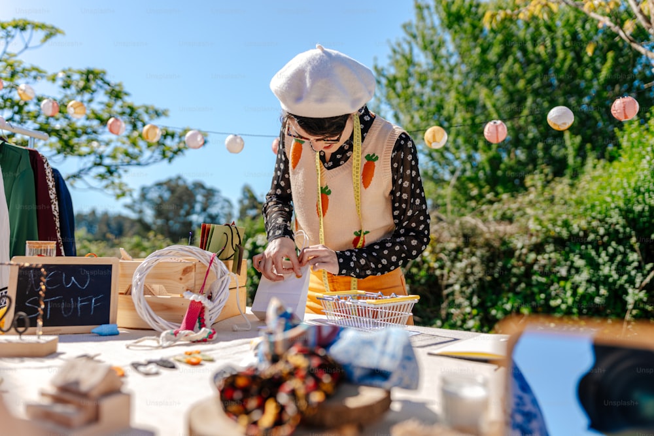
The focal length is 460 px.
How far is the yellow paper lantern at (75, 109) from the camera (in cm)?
437.5
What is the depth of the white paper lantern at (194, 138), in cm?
414.8
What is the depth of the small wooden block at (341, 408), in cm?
67.7
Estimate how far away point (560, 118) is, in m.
3.375
